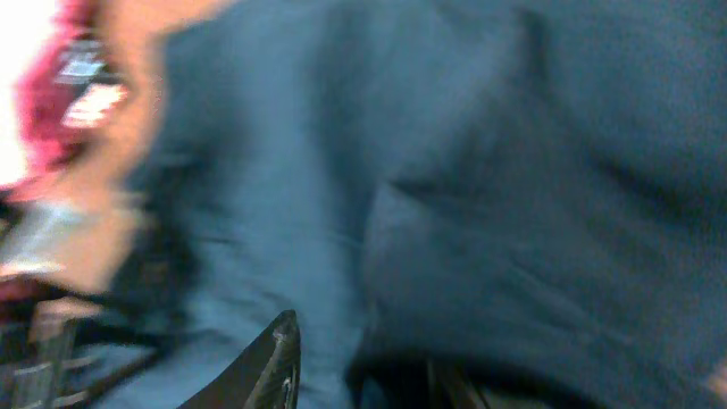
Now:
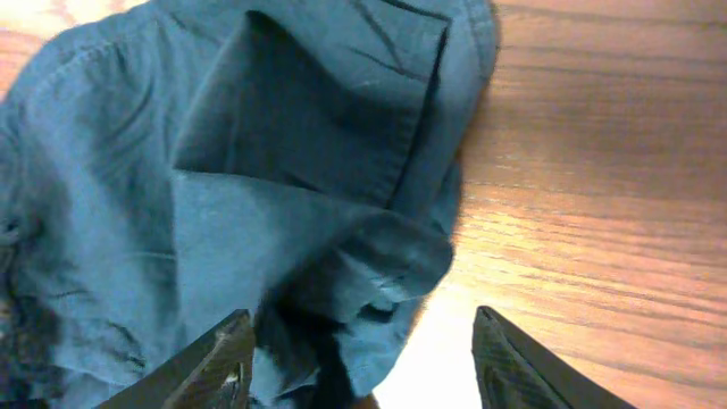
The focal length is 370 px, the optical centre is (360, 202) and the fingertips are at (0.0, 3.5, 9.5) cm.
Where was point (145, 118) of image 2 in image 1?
[374, 91]
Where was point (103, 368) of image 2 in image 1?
[242, 332]
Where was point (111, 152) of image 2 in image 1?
[329, 111]
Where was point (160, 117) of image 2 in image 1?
[390, 102]
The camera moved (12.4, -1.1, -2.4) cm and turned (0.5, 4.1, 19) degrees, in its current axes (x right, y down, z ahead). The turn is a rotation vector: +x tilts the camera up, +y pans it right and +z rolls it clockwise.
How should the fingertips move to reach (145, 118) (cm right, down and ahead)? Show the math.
In image 1: (374, 91)
Lens distortion: small
Corrected for the turn = (374, 91) rotated by (-0.5, -4.1, -19) degrees = (312, 100)
Shift in x = 312 - 145 = 167 px
Pixels from centre = 312 - 360 = -48 px
Depth = (focal length · move right - pixels from centre · move ahead) / shift = (370 · 12.4 - (-48) · (-2.4)) / 167 = (4588 - 115.2) / 167 = 4472.8 / 167 = 26.8 cm
Right of the camera ≈ -15.7 cm
Down from the camera ≈ -6.2 cm
Offset = (right, down, depth) - fingertips = (-15.7, -6.2, 26.8) - (0.0, 3.5, 9.5) = (-15.7, -9.7, 17.3) cm
Would the fingertips close on that exact spot? no
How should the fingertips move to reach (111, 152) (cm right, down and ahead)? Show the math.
In image 1: (329, 111)
Lens distortion: small
Corrected for the turn = (329, 111) rotated by (-0.5, -4.1, -19) degrees = (275, 133)
Shift in x = 275 - 111 = 164 px
Pixels from centre = 275 - 360 = -85 px
Depth = (focal length · move right - pixels from centre · move ahead) / shift = (370 · 12.4 - (-85) · (-2.4)) / 164 = (4588 - 204) / 164 = 4384 / 164 = 26.7 cm
Right of the camera ≈ -18.1 cm
Down from the camera ≈ -3.7 cm
Offset = (right, down, depth) - fingertips = (-18.1, -3.7, 26.7) - (0.0, 3.5, 9.5) = (-18.1, -7.2, 17.2) cm
Would the fingertips close on that exact spot? no
